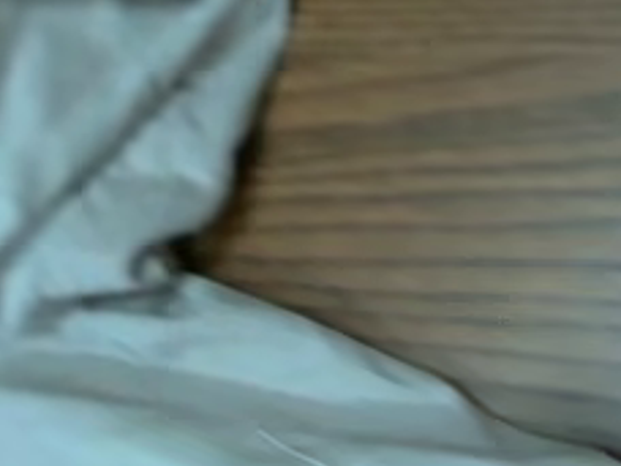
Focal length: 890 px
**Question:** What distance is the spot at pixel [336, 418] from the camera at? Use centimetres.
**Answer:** Roughly 26.0cm from the viewpoint.

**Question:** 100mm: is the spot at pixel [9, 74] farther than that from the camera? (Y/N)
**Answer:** Y

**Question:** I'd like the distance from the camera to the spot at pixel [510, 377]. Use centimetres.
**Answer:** About 24.0cm.

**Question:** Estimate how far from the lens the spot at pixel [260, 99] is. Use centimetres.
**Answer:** I'd say 28.8cm.

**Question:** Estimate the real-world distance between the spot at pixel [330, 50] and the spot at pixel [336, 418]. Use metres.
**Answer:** Looks like 0.113m.

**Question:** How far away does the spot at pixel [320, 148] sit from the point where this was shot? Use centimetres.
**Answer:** Around 27.5cm.

